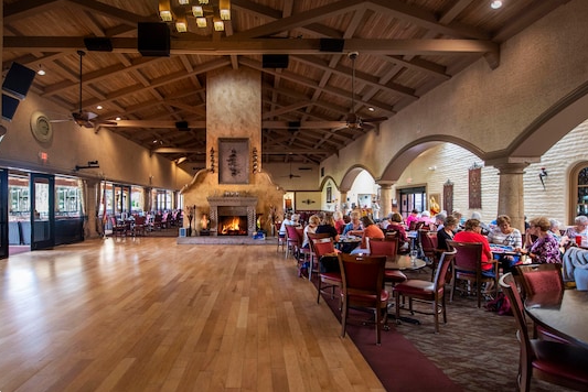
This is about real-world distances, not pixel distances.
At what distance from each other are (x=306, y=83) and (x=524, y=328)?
398 inches

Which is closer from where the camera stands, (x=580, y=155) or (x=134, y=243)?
(x=580, y=155)

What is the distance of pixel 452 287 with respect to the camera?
5.16 meters

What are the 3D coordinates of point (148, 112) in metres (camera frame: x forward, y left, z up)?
(14.27, 6.11, 3.49)

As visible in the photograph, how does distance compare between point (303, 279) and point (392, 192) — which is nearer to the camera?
point (303, 279)

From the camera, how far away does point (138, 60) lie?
30.2 feet

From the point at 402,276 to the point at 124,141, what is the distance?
46.3 ft

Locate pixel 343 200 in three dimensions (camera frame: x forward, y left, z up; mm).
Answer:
(20000, -2754, -254)

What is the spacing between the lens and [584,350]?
234 cm

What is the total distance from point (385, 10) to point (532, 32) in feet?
7.61

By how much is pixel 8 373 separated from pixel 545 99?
728 centimetres

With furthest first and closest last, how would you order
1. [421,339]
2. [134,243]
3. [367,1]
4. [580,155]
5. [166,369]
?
1. [134,243]
2. [580,155]
3. [367,1]
4. [421,339]
5. [166,369]

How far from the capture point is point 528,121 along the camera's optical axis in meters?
5.83

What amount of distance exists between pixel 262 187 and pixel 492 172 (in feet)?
22.6

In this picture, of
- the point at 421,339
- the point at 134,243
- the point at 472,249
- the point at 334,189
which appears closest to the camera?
the point at 421,339

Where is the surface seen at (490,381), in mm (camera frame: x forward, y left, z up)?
(2855, -1505, -1428)

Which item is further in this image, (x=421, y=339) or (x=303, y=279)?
(x=303, y=279)

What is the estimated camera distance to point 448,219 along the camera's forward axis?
6.20 meters

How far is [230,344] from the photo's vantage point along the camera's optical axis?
341cm

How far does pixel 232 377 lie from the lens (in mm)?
2791

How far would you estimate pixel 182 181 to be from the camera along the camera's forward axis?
25292mm

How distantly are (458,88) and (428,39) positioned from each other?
140cm

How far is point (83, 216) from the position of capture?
12.6m
